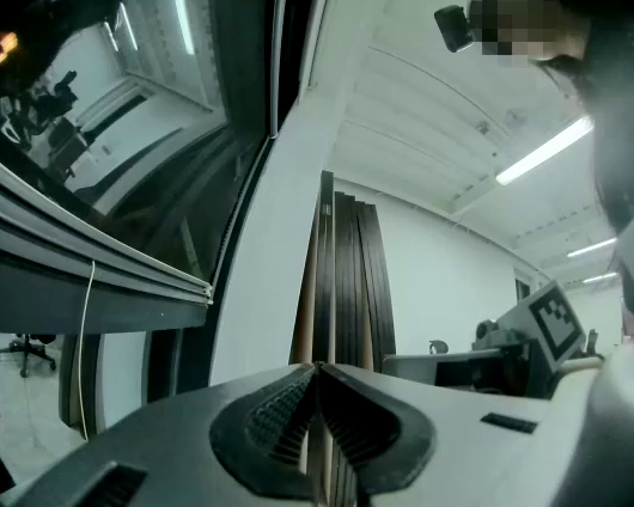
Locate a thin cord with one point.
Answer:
(83, 325)

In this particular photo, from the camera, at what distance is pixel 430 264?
2034 millimetres

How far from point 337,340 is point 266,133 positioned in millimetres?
1029

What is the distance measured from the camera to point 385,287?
0.894m

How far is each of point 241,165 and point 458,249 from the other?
2903 millimetres

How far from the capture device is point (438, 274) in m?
2.022

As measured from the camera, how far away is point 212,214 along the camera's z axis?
500 millimetres

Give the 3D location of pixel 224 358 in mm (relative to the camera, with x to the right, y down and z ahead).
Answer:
(-309, 340, 496)

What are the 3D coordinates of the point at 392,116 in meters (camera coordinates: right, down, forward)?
(0.690, -1.283, 1.409)

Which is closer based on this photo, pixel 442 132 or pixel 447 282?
pixel 442 132

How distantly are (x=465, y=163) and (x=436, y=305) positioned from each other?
168.9 cm

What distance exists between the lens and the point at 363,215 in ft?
3.299

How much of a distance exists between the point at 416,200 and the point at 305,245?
2.113 meters

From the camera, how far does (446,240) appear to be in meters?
2.265

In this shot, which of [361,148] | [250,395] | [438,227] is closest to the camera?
[250,395]

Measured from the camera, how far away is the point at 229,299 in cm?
56.4

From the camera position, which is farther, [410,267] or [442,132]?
[410,267]

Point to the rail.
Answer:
(77, 260)

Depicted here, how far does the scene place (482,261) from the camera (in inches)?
92.38
